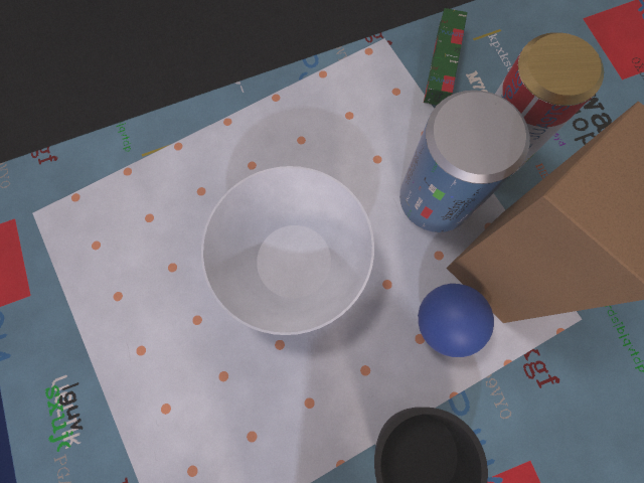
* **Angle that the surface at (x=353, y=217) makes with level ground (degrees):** 62°
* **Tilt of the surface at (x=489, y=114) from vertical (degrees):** 90°
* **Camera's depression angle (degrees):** 76°
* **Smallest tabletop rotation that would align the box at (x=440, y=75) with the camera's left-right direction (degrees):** 77°
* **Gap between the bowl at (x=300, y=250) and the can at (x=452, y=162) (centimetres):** 4.2 centimeters
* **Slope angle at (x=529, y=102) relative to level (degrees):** 90°
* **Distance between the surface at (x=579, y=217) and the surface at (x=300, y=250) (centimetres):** 22.8 centimeters
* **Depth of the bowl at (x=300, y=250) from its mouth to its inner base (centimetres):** 5.4 centimeters
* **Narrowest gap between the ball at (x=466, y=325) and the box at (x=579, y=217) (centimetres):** 0.6 centimeters
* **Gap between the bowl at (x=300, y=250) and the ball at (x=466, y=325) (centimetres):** 5.1 centimeters
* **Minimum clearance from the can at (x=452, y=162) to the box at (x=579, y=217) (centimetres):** 1.7 centimeters
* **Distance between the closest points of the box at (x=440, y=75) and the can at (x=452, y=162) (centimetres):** 6.1 centimeters
